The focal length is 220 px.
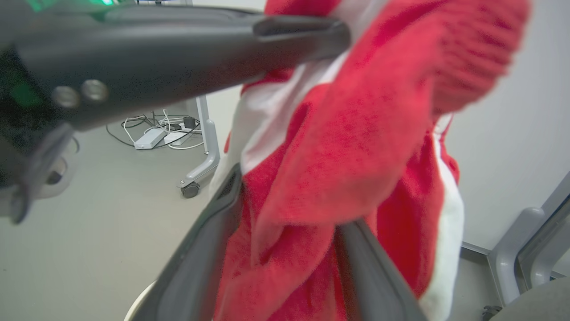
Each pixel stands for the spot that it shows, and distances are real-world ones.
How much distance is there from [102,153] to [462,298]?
5.025 ft

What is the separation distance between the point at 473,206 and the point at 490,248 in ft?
0.466

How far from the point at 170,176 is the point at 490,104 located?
1042 mm

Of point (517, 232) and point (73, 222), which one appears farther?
point (73, 222)

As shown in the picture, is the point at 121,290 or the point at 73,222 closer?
the point at 121,290

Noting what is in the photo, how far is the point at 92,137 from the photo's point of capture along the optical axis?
1221 mm

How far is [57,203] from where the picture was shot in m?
0.775

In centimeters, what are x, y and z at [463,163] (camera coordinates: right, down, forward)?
(41.1, 1.1, 48.4)

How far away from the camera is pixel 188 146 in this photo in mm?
1141

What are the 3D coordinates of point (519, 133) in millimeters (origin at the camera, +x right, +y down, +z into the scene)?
(471, -51, 410)

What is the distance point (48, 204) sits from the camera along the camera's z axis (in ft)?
2.511

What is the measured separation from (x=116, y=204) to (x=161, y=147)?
416 millimetres

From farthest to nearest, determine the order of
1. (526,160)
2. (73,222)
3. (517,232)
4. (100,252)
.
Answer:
(73,222), (100,252), (517,232), (526,160)

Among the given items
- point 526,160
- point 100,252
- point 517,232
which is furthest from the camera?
point 100,252

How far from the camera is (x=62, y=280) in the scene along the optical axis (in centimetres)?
54.0

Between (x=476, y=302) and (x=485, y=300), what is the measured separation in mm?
28

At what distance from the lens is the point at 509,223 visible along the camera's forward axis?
0.492m

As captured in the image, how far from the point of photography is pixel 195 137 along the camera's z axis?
4.016 feet

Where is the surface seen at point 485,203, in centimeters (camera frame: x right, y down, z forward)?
(48.1, 10.7, 50.0)

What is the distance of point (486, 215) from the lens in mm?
511

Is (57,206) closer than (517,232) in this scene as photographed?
No

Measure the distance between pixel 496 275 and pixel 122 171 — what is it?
1.336 meters

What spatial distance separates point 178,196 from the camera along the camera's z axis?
81.6cm
